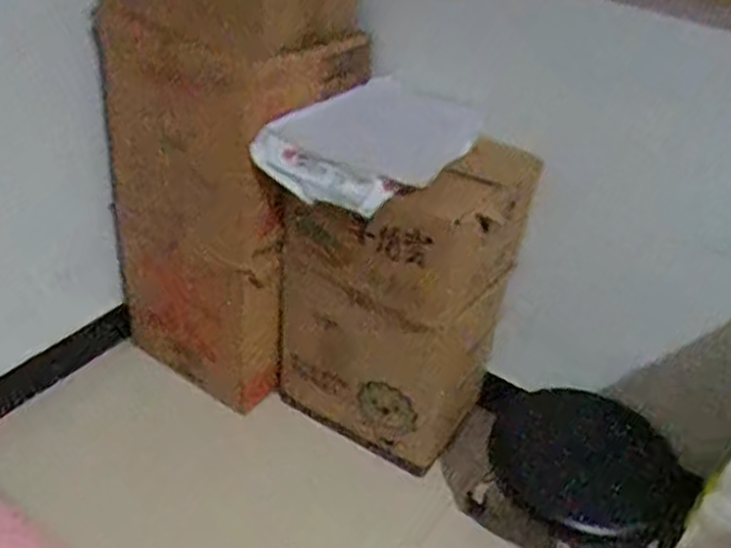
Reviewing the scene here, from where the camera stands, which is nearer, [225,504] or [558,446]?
[558,446]

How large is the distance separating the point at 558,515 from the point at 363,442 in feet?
1.204

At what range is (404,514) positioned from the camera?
1.387 m

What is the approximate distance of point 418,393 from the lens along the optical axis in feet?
4.309

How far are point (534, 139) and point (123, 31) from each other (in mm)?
695

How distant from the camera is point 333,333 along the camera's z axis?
4.381 ft

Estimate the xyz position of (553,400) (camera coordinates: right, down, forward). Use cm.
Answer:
(31.0, 20.8, 126.3)

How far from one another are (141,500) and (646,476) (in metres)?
0.926

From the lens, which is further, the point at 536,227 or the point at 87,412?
the point at 87,412

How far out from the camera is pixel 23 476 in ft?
4.774

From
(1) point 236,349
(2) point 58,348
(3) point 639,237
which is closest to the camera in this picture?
(3) point 639,237

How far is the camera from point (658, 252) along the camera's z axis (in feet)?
4.383

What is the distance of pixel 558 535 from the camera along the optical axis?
3.984ft

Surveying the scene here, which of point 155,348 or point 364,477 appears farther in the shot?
point 155,348

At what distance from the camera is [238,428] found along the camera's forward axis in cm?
147.9

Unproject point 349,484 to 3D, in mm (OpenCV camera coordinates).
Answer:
(-30, 390, 1420)

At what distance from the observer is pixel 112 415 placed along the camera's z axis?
1493mm

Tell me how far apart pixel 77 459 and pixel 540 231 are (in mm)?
976

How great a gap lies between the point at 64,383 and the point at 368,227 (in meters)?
0.750

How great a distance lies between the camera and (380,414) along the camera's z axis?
1367 mm

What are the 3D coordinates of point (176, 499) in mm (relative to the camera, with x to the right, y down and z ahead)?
(-366, 437, 1486)

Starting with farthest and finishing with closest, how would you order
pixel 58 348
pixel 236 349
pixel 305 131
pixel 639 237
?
1. pixel 58 348
2. pixel 236 349
3. pixel 639 237
4. pixel 305 131

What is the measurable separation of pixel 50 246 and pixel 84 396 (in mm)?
322
